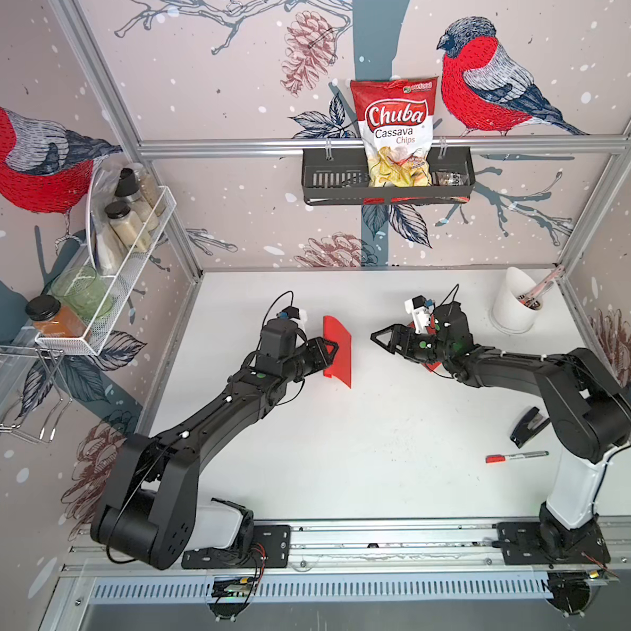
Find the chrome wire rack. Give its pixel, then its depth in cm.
(2, 388), 57.1 cm
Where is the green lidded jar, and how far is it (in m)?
(80, 285), 0.726 m
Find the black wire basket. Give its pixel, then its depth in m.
(330, 176), 0.956 m
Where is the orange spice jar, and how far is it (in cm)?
(51, 318), 60.5 cm
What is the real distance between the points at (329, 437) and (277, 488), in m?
0.152
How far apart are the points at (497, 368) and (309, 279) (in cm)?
76.0
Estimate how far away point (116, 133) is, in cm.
89.6
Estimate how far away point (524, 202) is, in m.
1.135
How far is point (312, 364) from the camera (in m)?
0.785
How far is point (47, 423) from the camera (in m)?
0.627
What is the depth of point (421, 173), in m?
0.892
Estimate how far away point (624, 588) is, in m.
0.711
